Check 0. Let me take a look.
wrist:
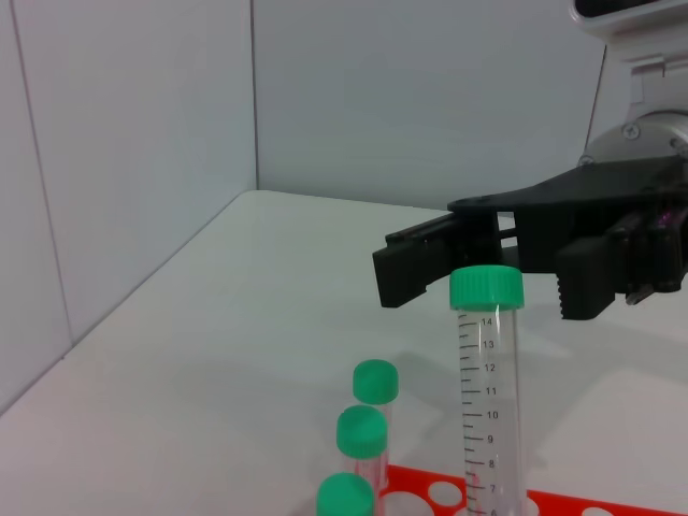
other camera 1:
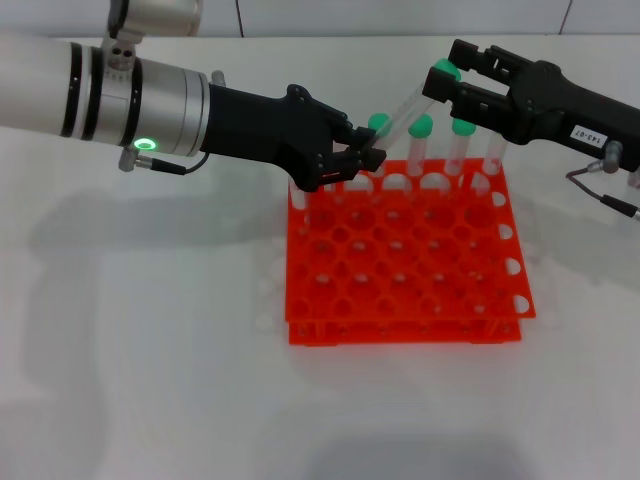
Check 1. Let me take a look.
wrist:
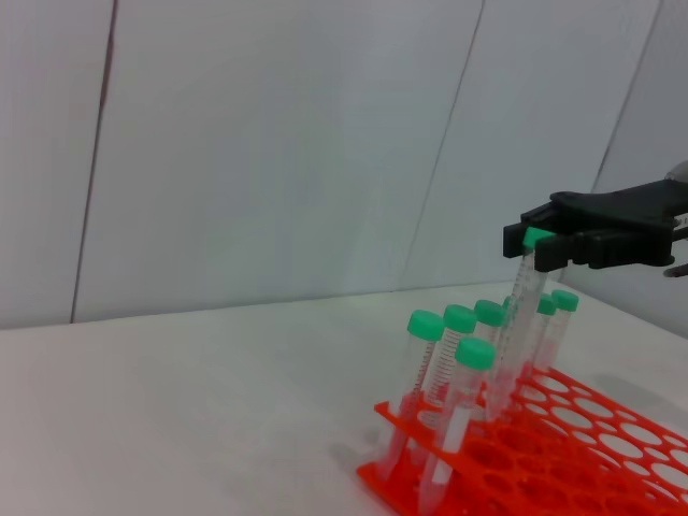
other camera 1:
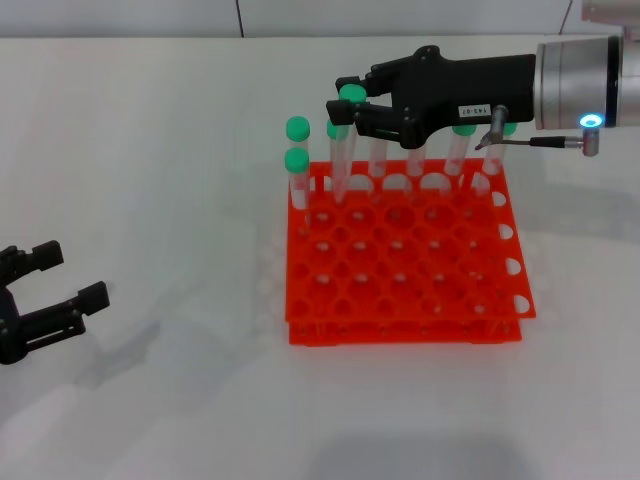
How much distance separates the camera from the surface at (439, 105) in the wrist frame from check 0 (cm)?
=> That's 74 centimeters.
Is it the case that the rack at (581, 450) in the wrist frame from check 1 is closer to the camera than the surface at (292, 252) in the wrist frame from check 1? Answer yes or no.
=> Yes.
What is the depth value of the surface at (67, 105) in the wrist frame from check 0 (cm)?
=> That's 45 centimeters.
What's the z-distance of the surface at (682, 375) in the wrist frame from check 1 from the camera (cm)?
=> The depth is 77 centimeters.
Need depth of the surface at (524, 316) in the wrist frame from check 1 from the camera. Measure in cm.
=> The surface at (524, 316) in the wrist frame from check 1 sits about 43 centimeters away.
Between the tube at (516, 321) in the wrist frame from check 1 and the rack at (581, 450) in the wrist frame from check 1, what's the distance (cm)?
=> I'd say 9 centimeters.
